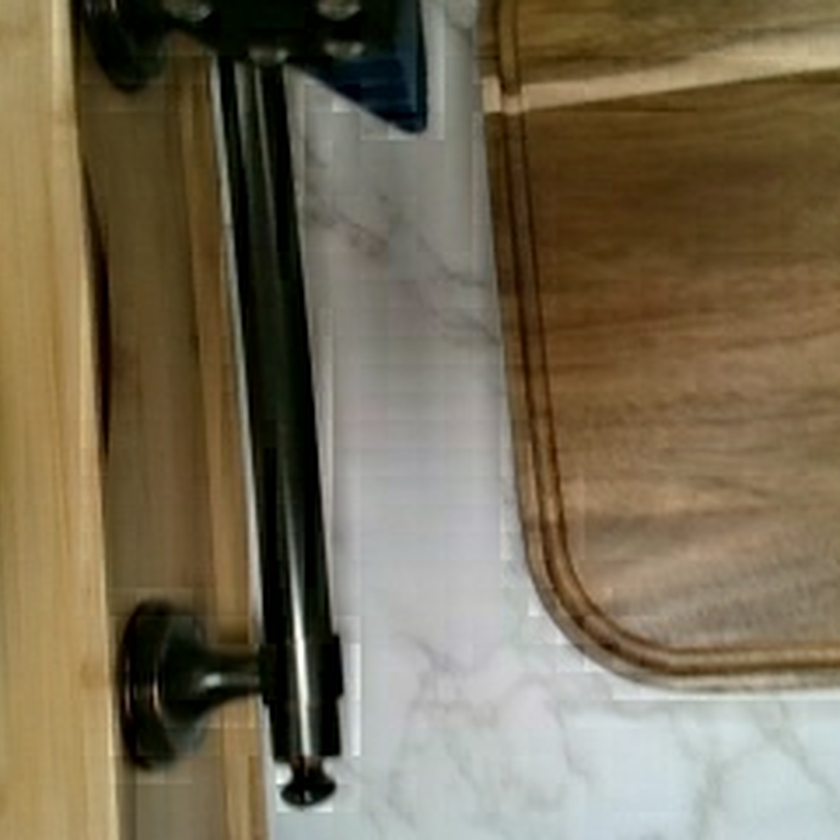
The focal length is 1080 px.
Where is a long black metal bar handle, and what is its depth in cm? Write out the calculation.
Pixel: (302, 670)
Endpoints: (251, 433), (314, 428)
Apparent size = √((314 - 251)² + (433 - 428)²) = 63 px
True size ≈ 2.0 cm
Depth = focal length · true size / apparent size = 1080 · 2.0 / 63 = 34.3 cm
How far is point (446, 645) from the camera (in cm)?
41.3
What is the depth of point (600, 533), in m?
0.395
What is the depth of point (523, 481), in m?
0.402
